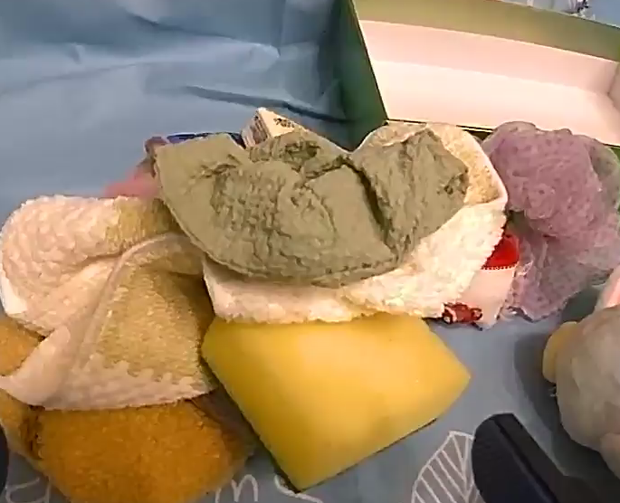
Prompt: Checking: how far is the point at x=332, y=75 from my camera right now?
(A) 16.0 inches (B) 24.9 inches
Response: (A) 16.0 inches

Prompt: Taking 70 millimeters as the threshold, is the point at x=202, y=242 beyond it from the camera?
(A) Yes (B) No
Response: (A) Yes

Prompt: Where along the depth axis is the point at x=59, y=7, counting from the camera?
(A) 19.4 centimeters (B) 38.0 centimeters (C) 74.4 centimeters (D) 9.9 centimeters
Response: (B) 38.0 centimeters

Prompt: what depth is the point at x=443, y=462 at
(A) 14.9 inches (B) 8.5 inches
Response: (B) 8.5 inches

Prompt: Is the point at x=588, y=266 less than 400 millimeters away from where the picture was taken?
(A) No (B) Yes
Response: (B) Yes

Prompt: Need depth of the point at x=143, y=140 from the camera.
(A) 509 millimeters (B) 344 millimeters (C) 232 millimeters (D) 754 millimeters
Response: (B) 344 millimeters

